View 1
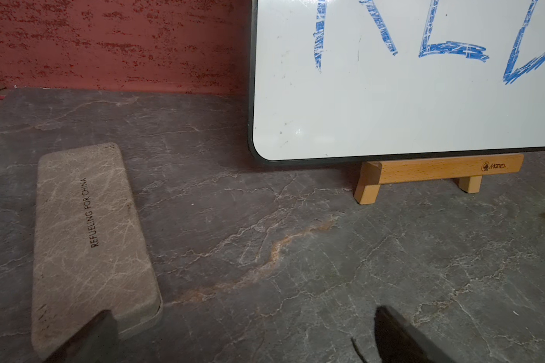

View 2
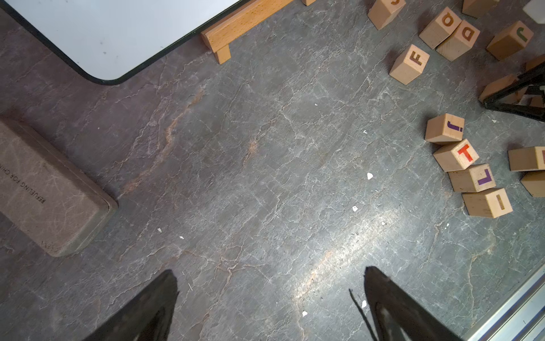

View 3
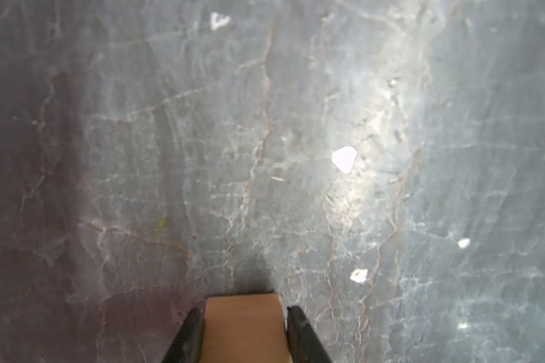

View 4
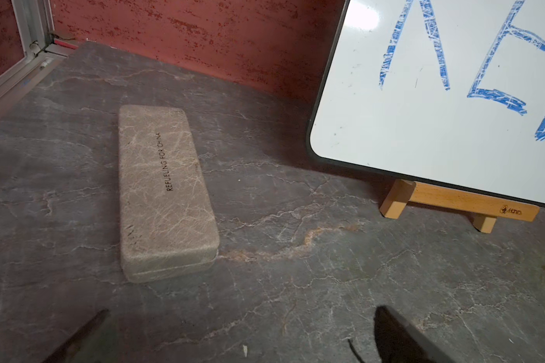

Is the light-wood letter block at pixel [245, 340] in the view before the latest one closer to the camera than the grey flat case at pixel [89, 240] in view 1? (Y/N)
Y

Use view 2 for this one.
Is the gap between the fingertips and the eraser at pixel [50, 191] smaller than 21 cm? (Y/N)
N

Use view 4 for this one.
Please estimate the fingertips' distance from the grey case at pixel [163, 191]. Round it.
13 cm

